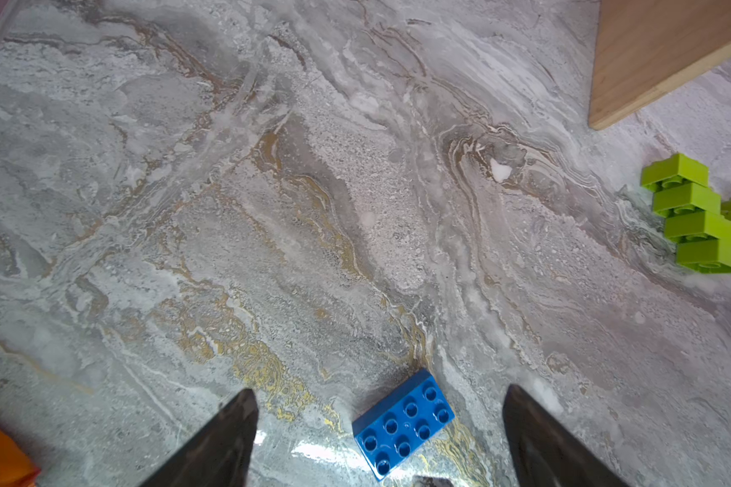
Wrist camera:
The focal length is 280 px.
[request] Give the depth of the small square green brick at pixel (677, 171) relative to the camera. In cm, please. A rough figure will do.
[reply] It's about 25 cm away.
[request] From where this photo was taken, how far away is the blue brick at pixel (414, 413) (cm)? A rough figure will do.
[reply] The blue brick at pixel (414, 413) sits about 19 cm away.
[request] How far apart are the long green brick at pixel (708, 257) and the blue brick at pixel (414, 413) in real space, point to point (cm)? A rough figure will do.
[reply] Just about 29 cm.
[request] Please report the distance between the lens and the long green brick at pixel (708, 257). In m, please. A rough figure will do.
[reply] Estimated at 0.25 m.
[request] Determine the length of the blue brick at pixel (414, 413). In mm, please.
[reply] Looks like 62 mm.
